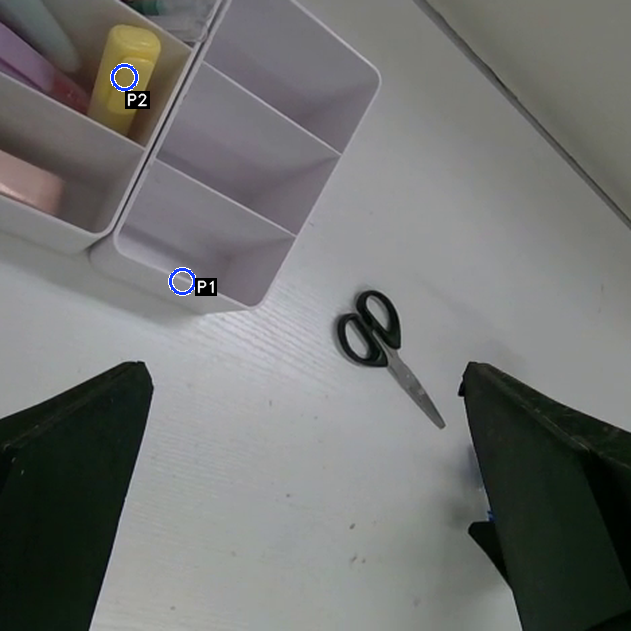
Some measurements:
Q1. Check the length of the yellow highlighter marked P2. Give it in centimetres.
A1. I make the yellow highlighter marked P2 about 5.2 cm.

